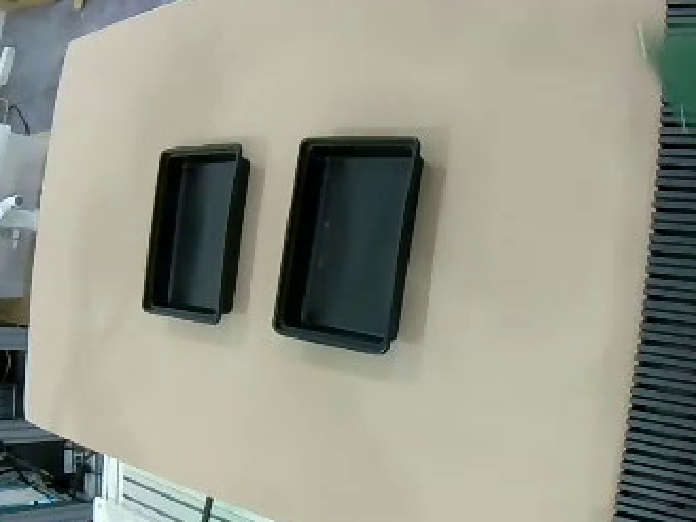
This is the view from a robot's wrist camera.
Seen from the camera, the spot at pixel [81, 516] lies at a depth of 231 centimeters.
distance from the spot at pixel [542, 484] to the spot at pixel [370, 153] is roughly 33 centimeters
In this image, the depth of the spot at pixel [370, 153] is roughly 70 centimeters.
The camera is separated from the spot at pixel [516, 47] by 62 centimeters.
